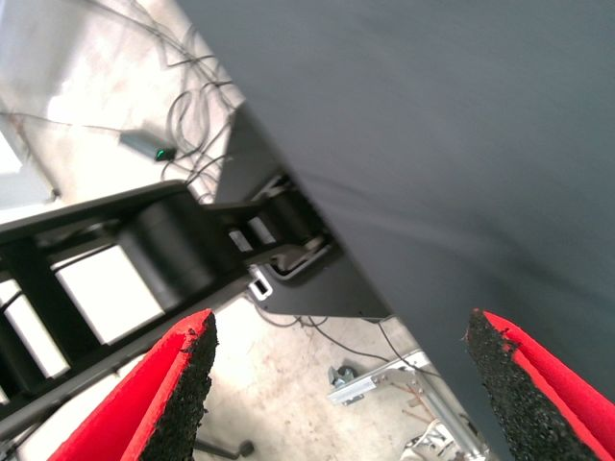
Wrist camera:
depth at point (417, 263):
178 mm
point (576, 214) depth estimate:
142 mm
distance camera to point (395, 432):
1381 mm
depth of point (419, 398):
1291 mm
deeper of point (73, 342) and point (358, 187):
point (73, 342)
est. distance point (417, 263) to point (409, 365):
1045 mm
point (409, 365) camera depth:
1120 mm
